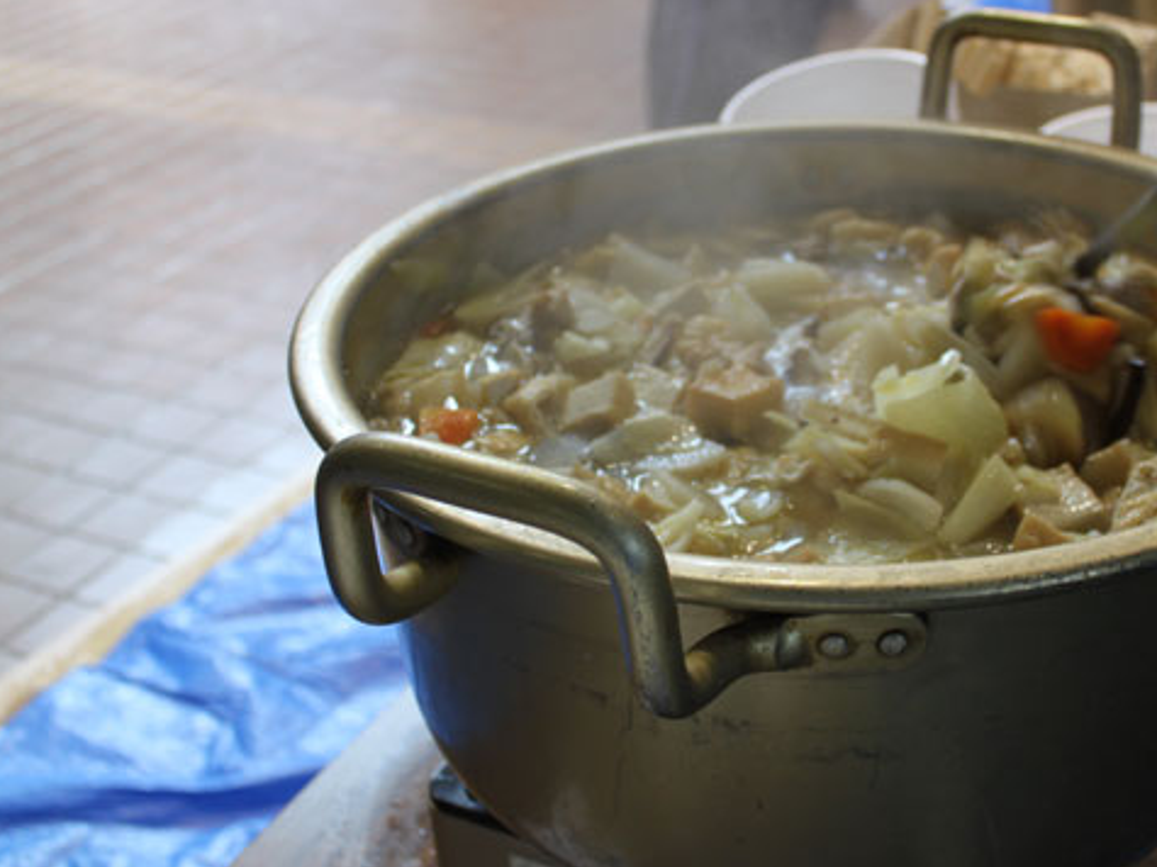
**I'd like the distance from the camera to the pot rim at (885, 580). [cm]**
63.7 centimetres

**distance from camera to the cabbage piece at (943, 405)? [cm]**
81.5 centimetres

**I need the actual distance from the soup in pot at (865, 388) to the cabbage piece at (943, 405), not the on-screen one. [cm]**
8.7 centimetres

